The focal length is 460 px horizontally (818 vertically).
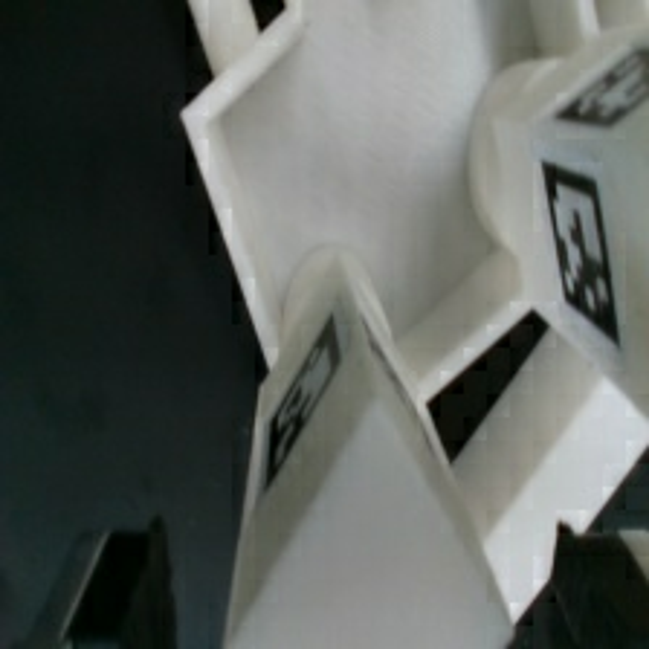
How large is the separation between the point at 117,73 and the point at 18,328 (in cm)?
5.9

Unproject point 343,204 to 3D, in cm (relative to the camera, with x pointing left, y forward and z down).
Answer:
(-0.5, 15.1, -2.1)

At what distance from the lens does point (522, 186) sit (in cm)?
11.6

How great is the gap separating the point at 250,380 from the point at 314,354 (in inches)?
2.68

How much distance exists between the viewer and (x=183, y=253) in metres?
0.15

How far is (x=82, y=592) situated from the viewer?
0.231 feet

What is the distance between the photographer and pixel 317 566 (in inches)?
2.50

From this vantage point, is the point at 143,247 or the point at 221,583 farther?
the point at 221,583

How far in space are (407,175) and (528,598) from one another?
0.09m

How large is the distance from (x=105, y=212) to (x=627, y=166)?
0.461 feet

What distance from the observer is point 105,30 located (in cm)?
13.9

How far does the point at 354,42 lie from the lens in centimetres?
14.3

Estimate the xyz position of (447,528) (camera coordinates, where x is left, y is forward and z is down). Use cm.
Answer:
(-1.7, 6.4, 1.6)

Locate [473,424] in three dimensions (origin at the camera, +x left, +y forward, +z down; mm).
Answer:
(-53, 168, 22)

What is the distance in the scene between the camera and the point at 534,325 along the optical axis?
6.46 inches

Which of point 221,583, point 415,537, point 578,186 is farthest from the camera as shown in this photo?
point 221,583

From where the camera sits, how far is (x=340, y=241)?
0.500 feet

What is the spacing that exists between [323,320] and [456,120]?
72mm

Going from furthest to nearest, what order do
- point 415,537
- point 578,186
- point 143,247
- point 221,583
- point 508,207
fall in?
point 221,583, point 143,247, point 508,207, point 578,186, point 415,537

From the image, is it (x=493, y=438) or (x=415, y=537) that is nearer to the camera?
(x=415, y=537)

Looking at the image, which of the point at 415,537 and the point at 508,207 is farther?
the point at 508,207

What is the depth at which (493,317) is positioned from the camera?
0.13m

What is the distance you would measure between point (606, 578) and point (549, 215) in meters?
0.05
